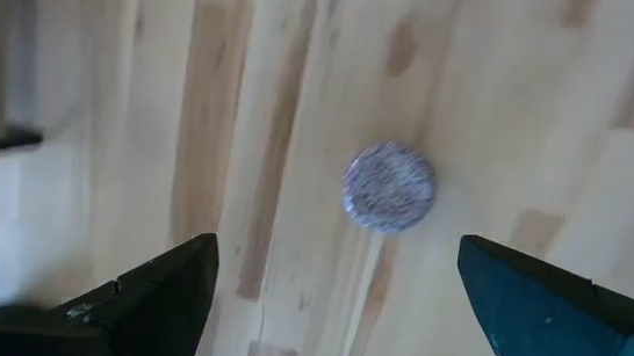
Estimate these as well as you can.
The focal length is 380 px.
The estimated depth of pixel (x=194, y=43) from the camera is 276 mm.
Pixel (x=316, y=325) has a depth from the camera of 320 mm.
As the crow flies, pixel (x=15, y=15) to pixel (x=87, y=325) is 326 mm.
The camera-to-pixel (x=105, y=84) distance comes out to 286 mm.
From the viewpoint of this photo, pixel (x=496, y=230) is 293 mm away.
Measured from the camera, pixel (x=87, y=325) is 58 mm away.
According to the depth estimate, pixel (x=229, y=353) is 331 mm from the camera.
